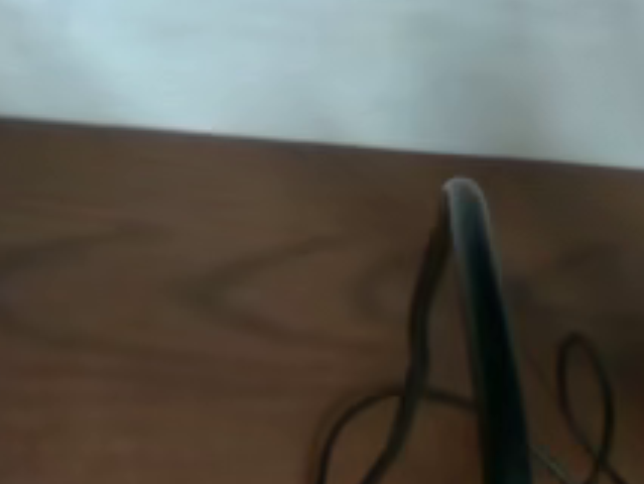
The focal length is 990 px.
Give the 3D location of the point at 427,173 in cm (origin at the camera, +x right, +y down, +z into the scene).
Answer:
(7.1, -4.5, 64.5)

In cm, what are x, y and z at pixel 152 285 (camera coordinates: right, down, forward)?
(-8.5, 2.2, 54.1)

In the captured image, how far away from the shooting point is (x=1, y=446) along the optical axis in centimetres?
47.5

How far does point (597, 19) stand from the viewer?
1.833 ft

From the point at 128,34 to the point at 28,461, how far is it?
21.1 cm

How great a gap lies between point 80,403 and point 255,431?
0.278 feet

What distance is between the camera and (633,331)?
0.639m

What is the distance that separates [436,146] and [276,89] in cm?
13.2

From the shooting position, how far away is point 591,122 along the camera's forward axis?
0.656 meters

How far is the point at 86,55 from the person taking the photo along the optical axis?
529 mm

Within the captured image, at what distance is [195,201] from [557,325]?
0.779 ft

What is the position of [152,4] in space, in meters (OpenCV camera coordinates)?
(-0.080, -0.117, 0.502)

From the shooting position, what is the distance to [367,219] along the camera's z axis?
24.05 inches

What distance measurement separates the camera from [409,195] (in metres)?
0.631

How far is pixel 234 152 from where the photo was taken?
23.71 inches

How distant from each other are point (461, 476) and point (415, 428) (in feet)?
0.120

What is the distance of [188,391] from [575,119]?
0.314 meters

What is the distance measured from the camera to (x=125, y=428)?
49.7cm
